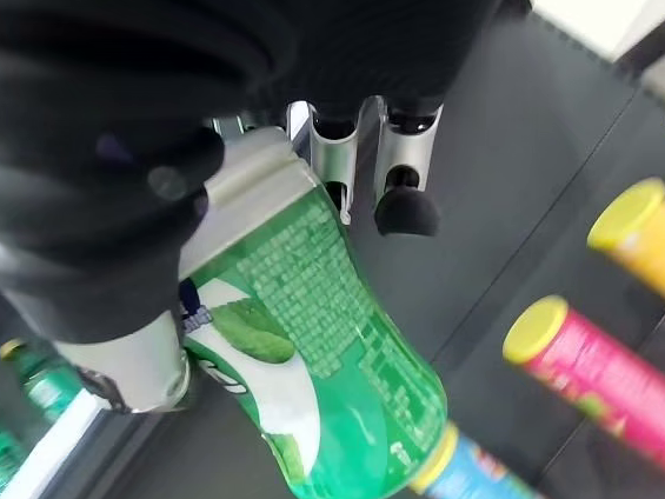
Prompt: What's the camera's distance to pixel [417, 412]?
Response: 10.9 centimeters

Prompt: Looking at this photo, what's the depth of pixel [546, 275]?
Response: 52.6 centimeters

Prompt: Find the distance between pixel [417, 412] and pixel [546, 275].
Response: 49.2 centimeters

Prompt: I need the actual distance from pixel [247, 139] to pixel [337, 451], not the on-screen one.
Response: 9.0 centimeters

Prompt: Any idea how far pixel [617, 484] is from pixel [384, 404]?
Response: 50.0 centimeters

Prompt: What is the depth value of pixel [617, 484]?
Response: 43.7 centimeters

